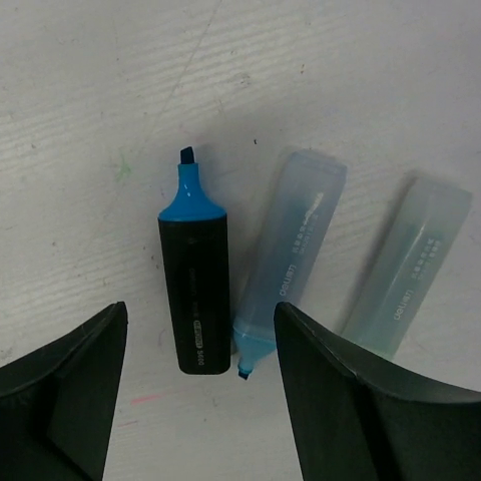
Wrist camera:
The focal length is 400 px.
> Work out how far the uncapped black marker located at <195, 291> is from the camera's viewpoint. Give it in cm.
16.1 centimeters.
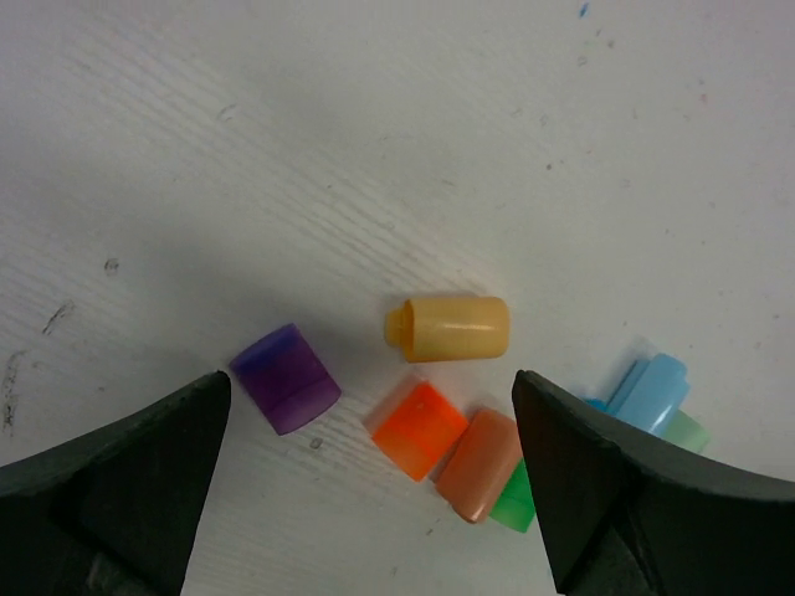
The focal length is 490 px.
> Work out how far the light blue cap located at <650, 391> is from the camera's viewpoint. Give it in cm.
20.9 centimeters.
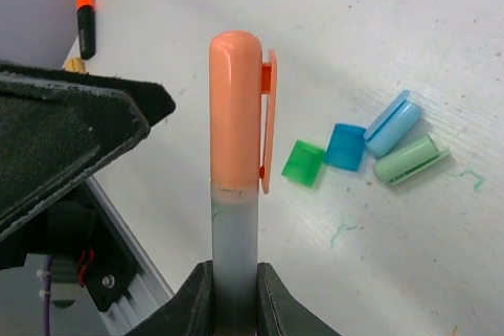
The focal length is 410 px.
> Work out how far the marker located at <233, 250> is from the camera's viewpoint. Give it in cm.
12.0 centimeters.
